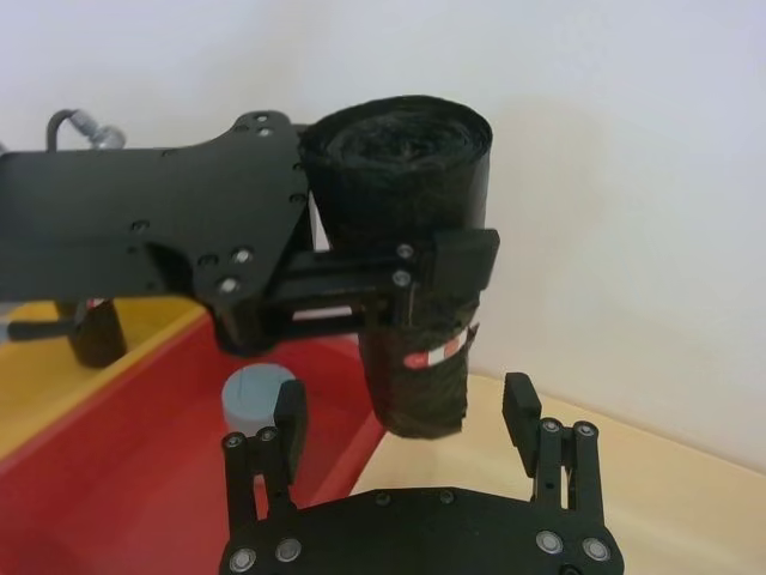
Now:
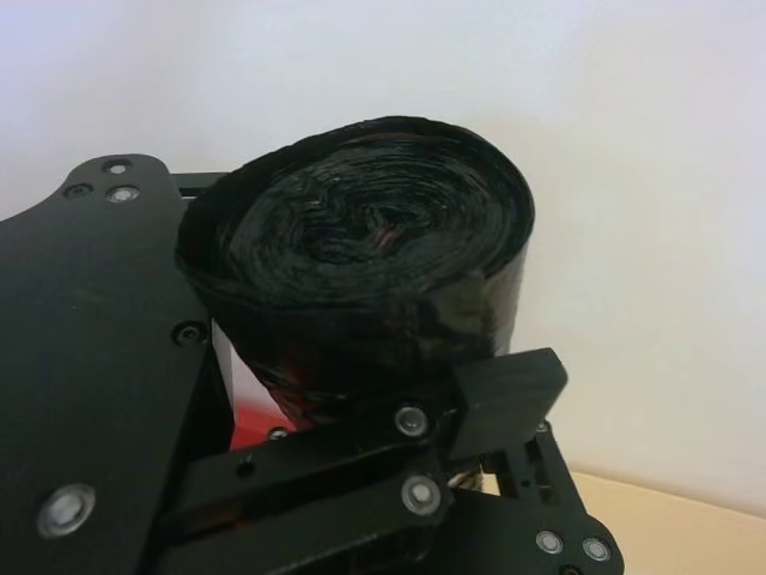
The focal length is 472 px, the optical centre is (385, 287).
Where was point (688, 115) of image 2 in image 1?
[703, 101]
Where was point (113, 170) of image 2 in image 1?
[259, 119]
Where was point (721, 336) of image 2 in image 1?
[727, 296]
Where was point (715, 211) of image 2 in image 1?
[724, 185]
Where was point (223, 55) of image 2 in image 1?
[334, 43]
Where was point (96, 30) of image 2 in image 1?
[245, 23]
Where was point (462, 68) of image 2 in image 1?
[517, 58]
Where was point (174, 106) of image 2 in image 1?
[294, 81]
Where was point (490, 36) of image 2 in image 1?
[541, 33]
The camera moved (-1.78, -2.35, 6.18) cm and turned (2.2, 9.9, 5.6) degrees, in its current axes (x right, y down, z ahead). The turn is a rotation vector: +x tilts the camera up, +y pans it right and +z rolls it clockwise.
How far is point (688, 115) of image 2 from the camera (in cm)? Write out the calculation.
Match in image 1: (703, 101)
Lens distortion: small
With the camera's turn undone = (703, 101) rotated by (-2.2, -9.9, -5.6) degrees = (576, 114)
Parallax in x = 576 − 688 = -112 px
Pixels from centre = 576 − 385 = 191 px
Depth = (focal length × move right − pixels from centre × move ahead) / parallax = (472 × (-1.78) − 191 × 6.18) / (-112) = (-840.16 − 1180.38) / (-112) = -2020.54 / (-112) = 18.0 cm
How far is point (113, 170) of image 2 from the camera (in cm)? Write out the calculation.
Match in image 1: (259, 119)
Lens distortion: small
With the camera's turn undone = (259, 119) rotated by (-2.2, -9.9, -5.6) degrees = (153, 146)
Parallax in x = 153 − 113 = 40 px
Pixels from centre = 153 − 385 = -232 px
Depth = (focal length × move right − pixels from centre × move ahead) / parallax = (472 × (-1.78) − (-232) × 6.18) / 40 = (-840.16 − (-1433.76)) / 40 = 593.6 / 40 = 14.8 cm
